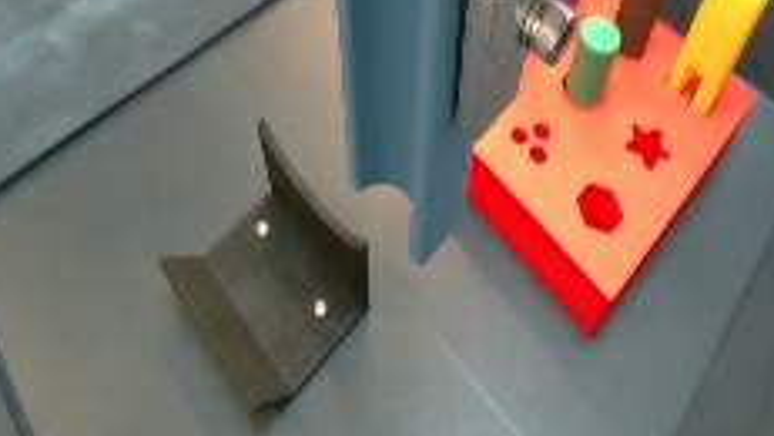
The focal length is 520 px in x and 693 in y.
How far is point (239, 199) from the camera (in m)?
0.461
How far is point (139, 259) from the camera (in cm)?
43.0
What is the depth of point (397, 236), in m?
0.446
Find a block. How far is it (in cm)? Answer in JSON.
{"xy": [584, 196], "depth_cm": 41.9}
